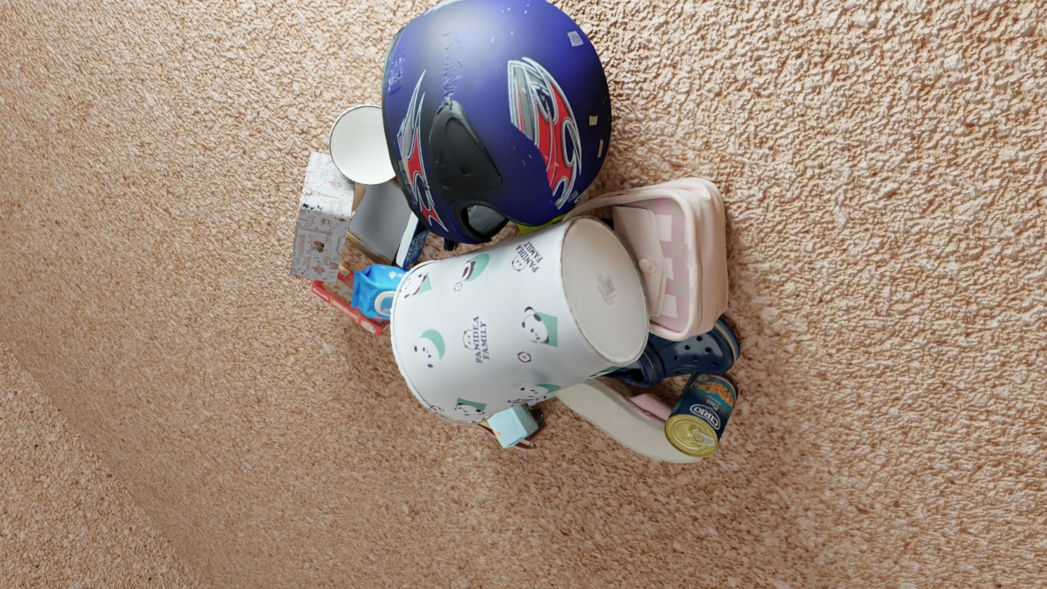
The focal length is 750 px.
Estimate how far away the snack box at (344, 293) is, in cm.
133.1
